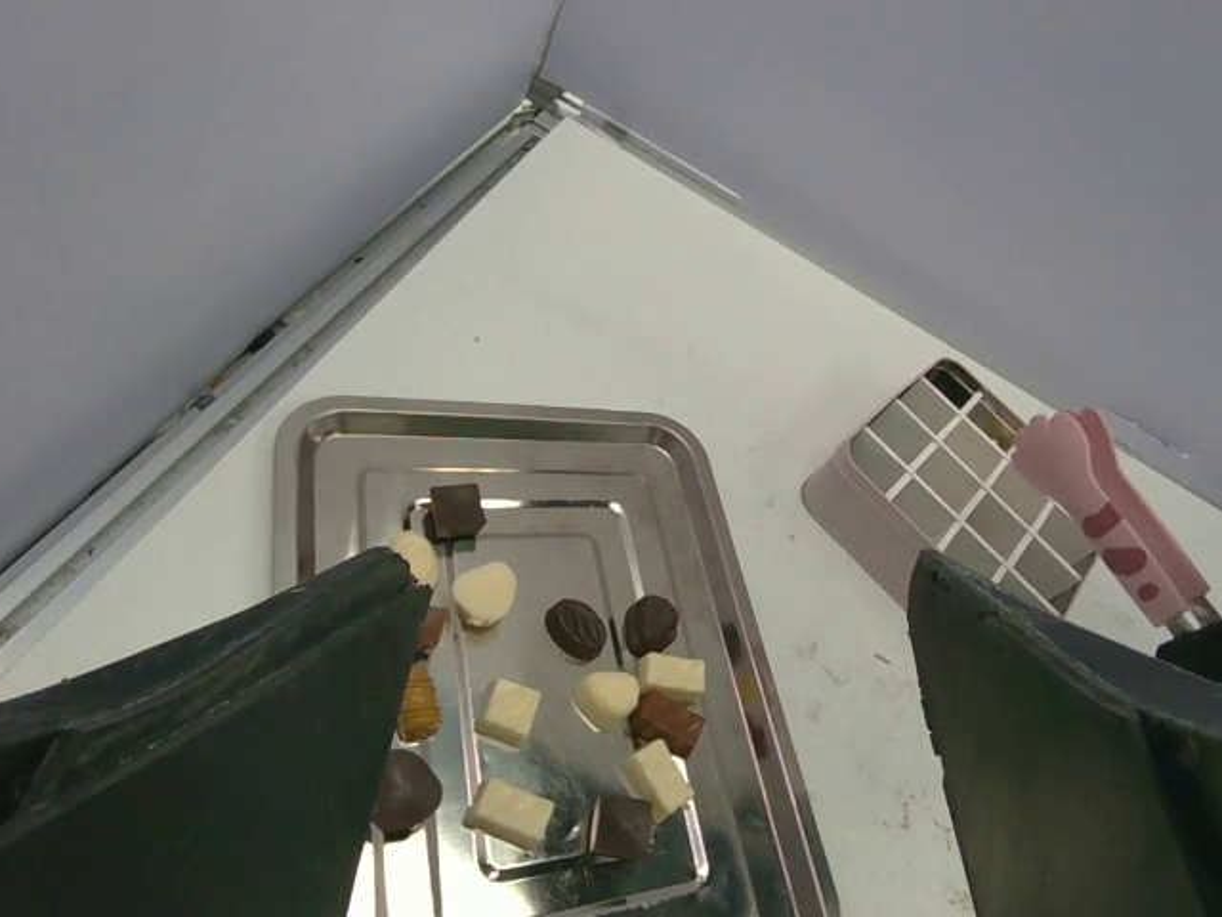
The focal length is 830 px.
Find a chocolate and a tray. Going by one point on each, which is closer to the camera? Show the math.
Chocolate: at (577, 631), depth: about 44.0 cm
Tray: at (606, 526), depth: about 50.0 cm
Depths: 44.0 < 50.0
Answer: chocolate
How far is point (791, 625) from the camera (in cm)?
51.3
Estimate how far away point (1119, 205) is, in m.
0.665
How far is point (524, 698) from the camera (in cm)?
40.4
